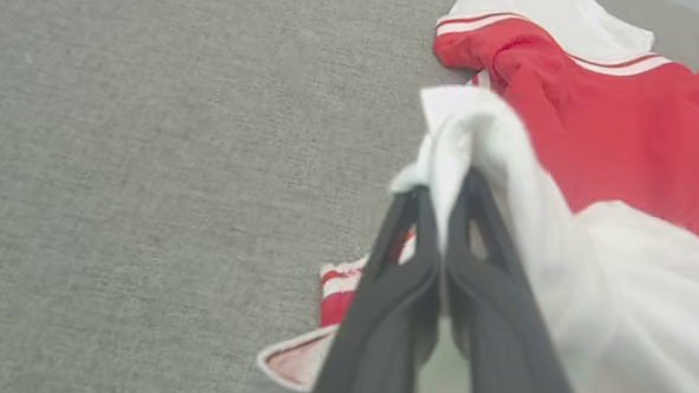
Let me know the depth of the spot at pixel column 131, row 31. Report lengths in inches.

The depth is 12.1 inches.

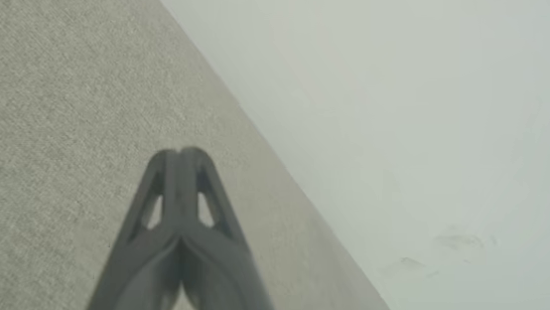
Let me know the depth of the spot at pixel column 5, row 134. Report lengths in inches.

The depth is 7.9 inches.

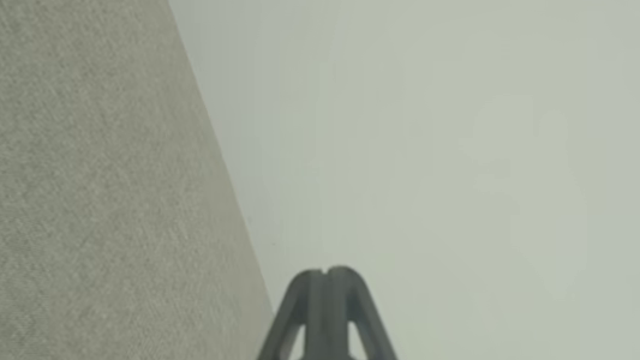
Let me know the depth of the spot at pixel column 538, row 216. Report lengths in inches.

The depth is 27.2 inches.

